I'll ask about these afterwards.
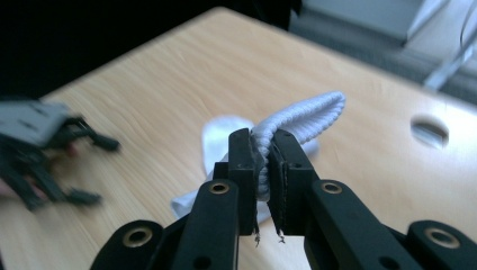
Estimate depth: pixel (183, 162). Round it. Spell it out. Thirty-six centimetres.
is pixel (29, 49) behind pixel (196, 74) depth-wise Yep.
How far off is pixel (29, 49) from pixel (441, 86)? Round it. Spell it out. One hundred eighty-two centimetres.
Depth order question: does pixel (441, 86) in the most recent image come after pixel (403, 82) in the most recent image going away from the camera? Yep.
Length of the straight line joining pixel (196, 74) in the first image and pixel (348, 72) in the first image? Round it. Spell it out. Thirty centimetres.
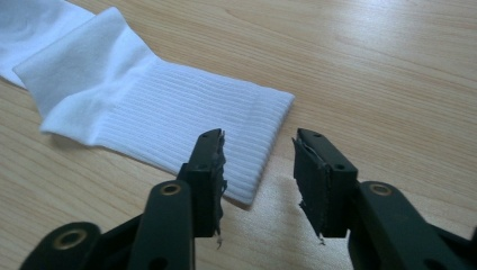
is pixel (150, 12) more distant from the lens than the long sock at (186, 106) Yep.
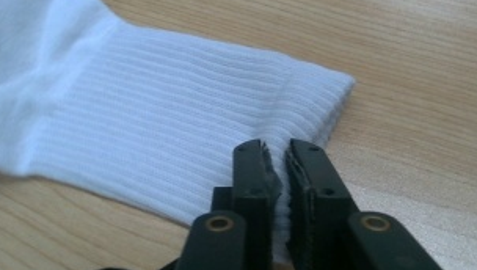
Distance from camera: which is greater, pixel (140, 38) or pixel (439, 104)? Pixel (140, 38).
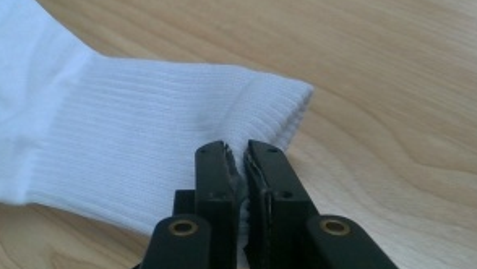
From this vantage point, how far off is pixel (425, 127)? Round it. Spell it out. Sixteen centimetres.
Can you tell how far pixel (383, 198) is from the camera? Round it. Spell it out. Fifteen centimetres.
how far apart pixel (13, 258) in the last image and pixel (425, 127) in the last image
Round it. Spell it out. Nineteen centimetres.
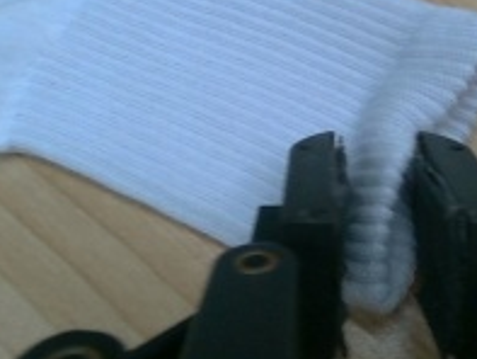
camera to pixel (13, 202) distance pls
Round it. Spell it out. Thirteen centimetres.
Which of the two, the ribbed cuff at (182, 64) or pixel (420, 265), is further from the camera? The ribbed cuff at (182, 64).
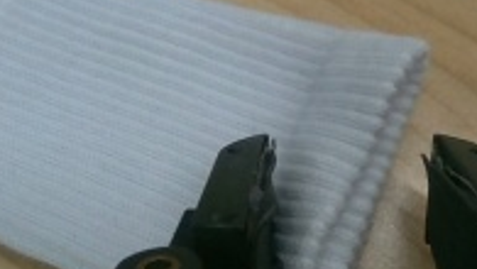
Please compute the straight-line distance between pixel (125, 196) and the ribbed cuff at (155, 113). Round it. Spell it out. Two centimetres.
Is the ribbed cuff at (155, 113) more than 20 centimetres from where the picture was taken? Nope.
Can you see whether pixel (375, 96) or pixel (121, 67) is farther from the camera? Pixel (121, 67).
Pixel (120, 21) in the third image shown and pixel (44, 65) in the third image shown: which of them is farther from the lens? Pixel (120, 21) in the third image shown.
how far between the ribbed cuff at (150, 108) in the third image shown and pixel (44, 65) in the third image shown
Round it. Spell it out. Four centimetres.
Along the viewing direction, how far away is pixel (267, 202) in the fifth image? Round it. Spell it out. Eleven centimetres.
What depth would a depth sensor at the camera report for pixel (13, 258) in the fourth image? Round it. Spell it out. Fifteen centimetres.
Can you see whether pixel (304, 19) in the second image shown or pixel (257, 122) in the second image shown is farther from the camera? Pixel (304, 19) in the second image shown.
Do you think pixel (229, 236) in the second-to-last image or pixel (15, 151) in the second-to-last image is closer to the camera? Pixel (229, 236) in the second-to-last image.
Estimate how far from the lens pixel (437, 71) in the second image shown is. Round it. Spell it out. Sixteen centimetres.
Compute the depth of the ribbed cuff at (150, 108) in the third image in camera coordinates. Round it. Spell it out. Thirteen centimetres.
